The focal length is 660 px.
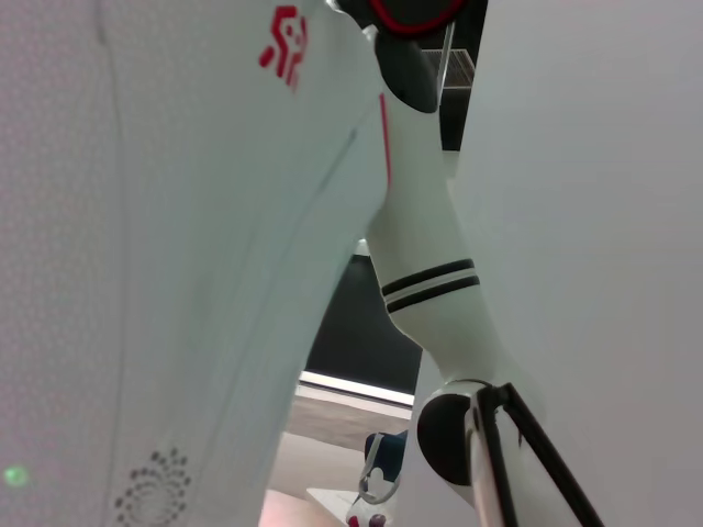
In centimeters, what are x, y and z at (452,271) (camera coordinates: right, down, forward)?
(6.4, 0.4, 45.8)

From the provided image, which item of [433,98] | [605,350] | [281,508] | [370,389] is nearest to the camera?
[433,98]

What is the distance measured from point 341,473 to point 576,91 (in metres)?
2.60

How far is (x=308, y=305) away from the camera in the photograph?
32.7 centimetres

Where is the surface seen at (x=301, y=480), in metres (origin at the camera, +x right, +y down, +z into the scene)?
(-0.256, 0.956, 2.973)

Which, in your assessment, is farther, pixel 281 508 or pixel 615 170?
pixel 281 508

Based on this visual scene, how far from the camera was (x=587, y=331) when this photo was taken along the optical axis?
773 mm

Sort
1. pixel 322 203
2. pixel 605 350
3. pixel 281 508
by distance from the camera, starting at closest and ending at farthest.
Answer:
pixel 322 203 < pixel 605 350 < pixel 281 508

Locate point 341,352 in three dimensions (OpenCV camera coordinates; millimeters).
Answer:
(-121, 585, 4440)

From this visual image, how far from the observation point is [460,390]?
1.463ft

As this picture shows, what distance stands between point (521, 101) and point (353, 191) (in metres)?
0.57

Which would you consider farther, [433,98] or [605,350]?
[605,350]

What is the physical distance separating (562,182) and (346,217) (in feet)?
1.77

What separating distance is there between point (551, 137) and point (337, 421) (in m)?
3.19

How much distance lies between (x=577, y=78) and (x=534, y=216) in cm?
18.6

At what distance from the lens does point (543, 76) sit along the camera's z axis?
85.6 cm

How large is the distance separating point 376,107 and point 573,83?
0.57m

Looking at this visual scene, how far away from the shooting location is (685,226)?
2.506 feet

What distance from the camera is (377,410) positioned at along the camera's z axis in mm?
4064

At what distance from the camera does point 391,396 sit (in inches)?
168.12

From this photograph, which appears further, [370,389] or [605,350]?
[370,389]

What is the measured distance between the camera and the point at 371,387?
432.2 centimetres

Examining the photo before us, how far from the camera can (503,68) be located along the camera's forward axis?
87.4cm
